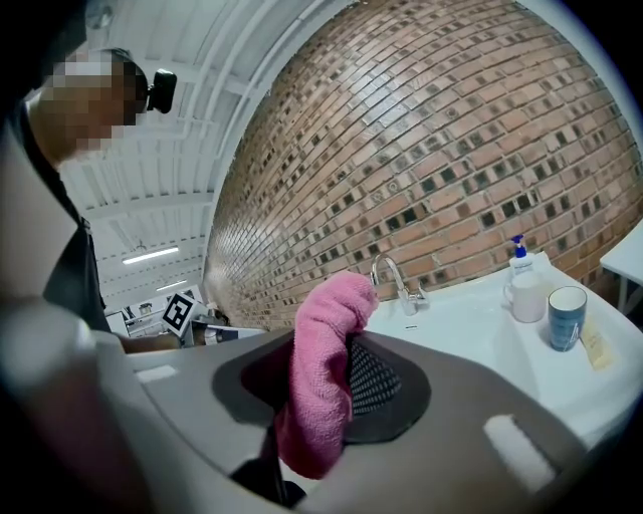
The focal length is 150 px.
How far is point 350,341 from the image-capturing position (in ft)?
0.31

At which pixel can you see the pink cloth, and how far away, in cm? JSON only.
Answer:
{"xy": [324, 373], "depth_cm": 7.7}

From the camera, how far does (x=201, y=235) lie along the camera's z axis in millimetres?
3107

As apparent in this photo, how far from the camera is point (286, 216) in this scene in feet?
2.99

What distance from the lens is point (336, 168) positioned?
628mm

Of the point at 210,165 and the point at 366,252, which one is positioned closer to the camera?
the point at 366,252

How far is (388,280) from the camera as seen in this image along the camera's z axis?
23.18 inches

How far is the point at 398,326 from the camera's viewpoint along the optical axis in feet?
1.58

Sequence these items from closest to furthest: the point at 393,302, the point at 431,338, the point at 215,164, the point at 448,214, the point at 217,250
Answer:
the point at 431,338
the point at 448,214
the point at 393,302
the point at 215,164
the point at 217,250

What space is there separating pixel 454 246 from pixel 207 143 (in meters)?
2.38

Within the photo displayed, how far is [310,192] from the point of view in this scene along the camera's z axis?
752 mm

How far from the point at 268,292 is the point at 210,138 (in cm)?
186.4

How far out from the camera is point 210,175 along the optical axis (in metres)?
1.80

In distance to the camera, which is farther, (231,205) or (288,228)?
(231,205)

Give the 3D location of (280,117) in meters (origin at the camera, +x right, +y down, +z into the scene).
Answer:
(-0.273, -0.878, 0.762)

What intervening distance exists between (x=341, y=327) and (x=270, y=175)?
1088mm

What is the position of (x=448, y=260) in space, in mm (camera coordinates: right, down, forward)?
(430, 20, 437)

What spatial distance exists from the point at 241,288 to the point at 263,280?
0.74m
